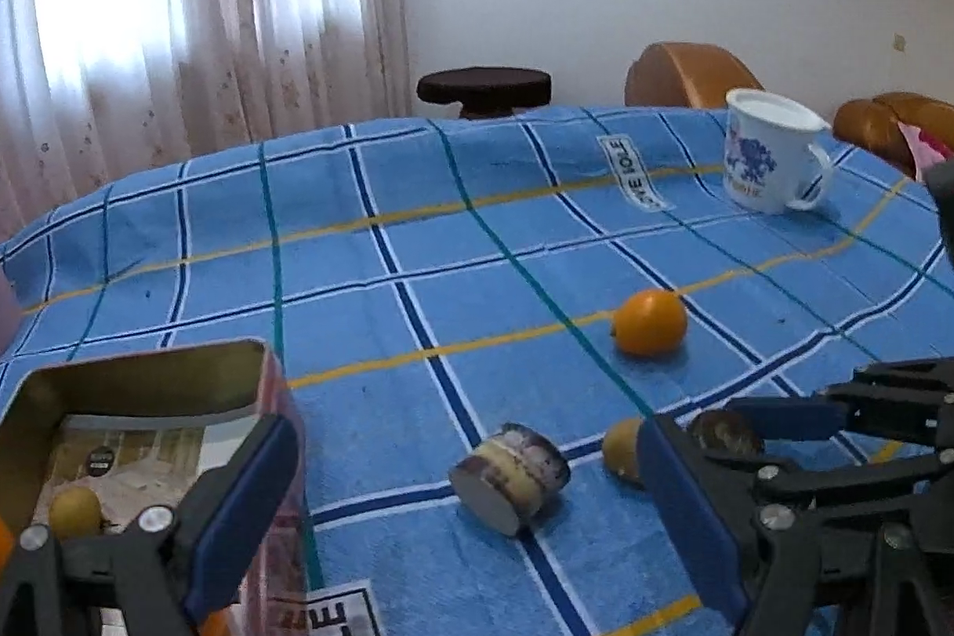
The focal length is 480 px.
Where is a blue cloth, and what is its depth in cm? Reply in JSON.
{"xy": [432, 279], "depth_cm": 30.2}
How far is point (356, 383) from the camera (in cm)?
22.7
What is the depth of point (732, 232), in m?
0.346
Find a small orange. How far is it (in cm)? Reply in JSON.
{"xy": [650, 325], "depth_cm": 22.4}
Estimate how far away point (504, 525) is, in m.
0.152
